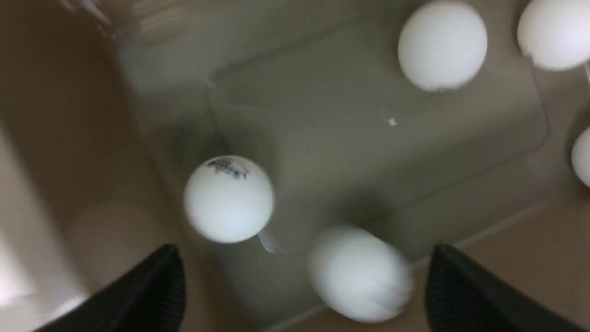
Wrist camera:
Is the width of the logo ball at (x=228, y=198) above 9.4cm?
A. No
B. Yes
A.

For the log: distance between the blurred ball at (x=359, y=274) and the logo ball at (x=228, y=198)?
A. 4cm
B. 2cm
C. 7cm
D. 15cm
C.

